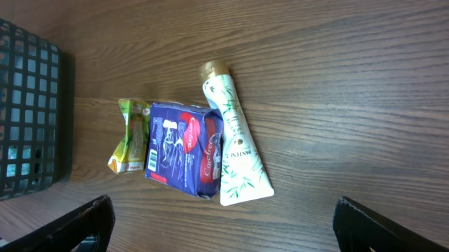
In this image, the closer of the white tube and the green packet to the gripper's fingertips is the white tube.
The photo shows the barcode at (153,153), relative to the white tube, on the left.
